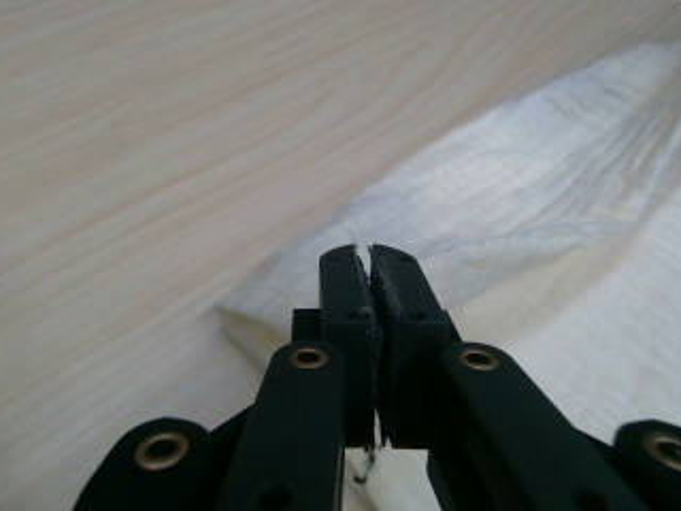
the spot at column 371, row 386 depth from viewpoint (cm): 8.0
the spot at column 492, row 320 depth from viewpoint (cm): 18.7
the spot at column 1, row 439 depth from viewpoint (cm): 14.4
the spot at column 424, row 79 depth from viewpoint (cm): 27.3
the spot at column 316, row 271 depth from viewpoint (cm): 19.1
the spot at column 569, row 337 depth from viewpoint (cm): 18.6
